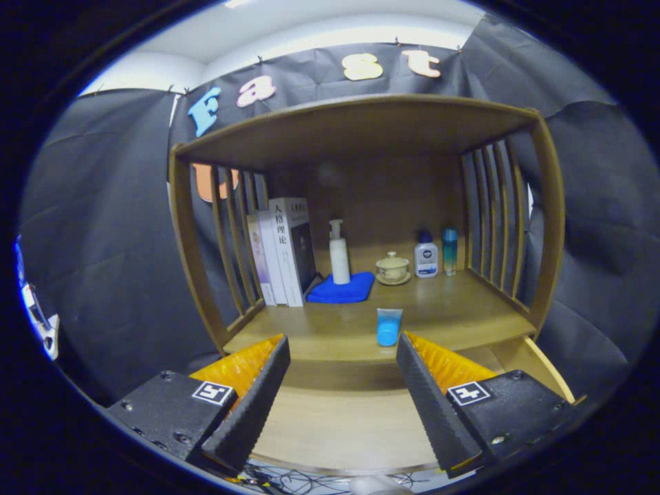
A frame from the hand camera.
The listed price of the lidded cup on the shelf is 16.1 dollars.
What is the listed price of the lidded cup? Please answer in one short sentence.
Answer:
The listed price of the lidded cup is 16.1 dollars.
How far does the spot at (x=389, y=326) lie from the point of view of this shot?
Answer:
Looks like 29.9 cm.
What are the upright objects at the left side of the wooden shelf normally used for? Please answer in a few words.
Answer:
Reading
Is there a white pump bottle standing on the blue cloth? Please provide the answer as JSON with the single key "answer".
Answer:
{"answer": "yes"}
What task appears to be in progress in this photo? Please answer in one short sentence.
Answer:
A two-jawed gripper appears to be approaching a wooden shelf to handle the items on it.
